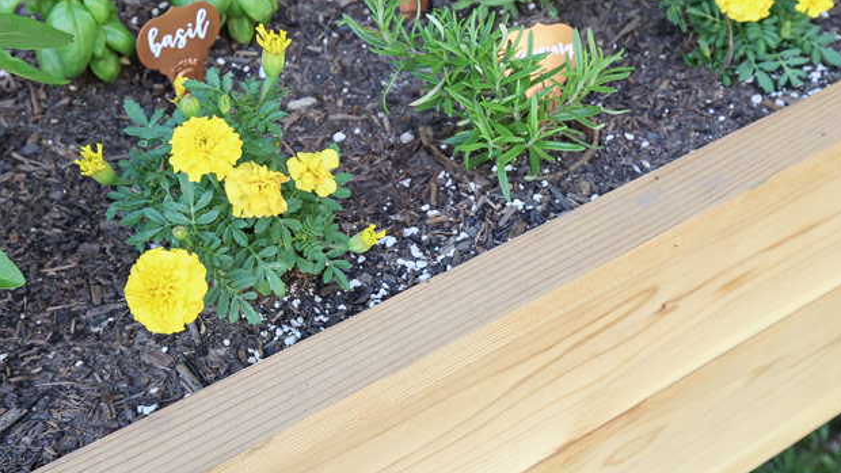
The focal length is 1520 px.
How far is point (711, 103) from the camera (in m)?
1.079
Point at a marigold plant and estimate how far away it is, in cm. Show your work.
Location: (225, 199)
Edges: (220, 316), (261, 29)
Size in the image = √((261 − 220)² + (316 − 29)²) = 290 px
Physical size ≈ 17.3 cm
Depth = focal length × physical size / size in the image = 1520 × 17.3 / 290 = 90.7 cm
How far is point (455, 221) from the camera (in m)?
0.978
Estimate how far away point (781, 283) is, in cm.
102.1
